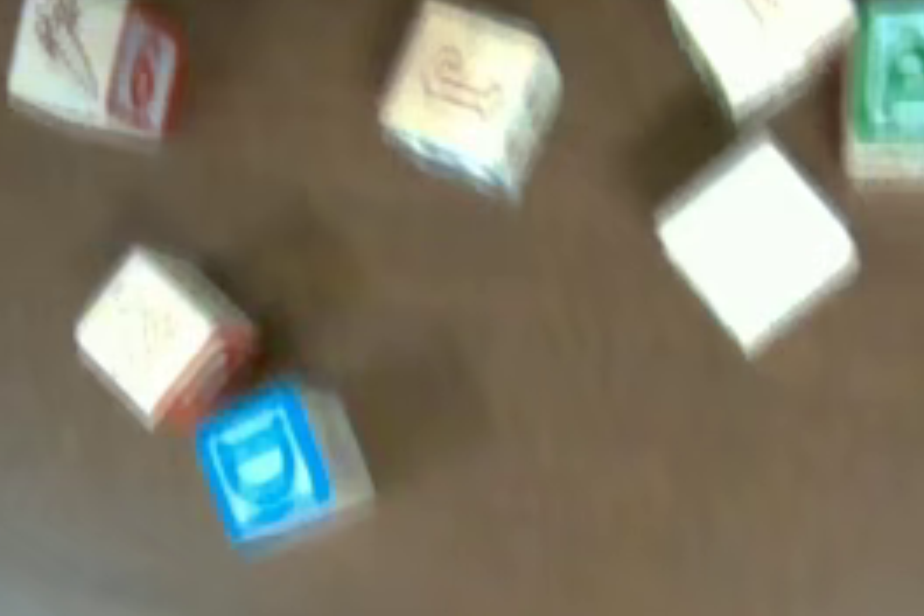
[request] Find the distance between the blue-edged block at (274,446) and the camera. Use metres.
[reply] approximately 0.275m
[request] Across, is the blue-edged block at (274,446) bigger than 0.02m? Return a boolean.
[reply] true
